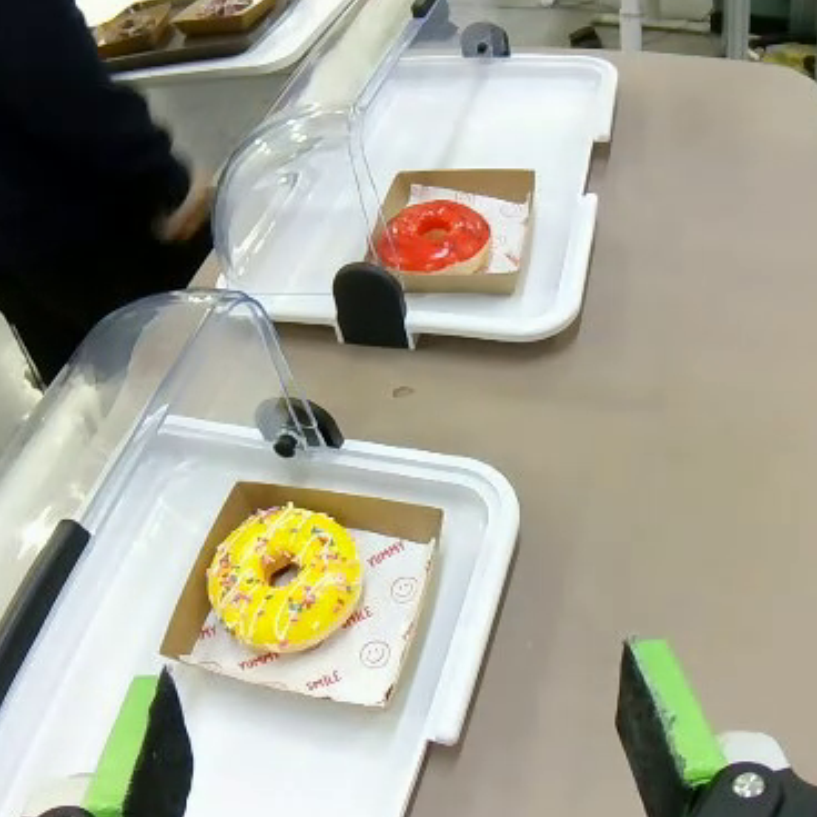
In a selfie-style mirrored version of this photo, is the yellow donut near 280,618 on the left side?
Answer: no
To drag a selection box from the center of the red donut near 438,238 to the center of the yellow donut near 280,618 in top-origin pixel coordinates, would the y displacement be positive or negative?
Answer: positive
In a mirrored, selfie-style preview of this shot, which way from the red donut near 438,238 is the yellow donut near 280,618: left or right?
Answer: right
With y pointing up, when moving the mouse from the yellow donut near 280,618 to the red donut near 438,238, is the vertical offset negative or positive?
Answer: positive
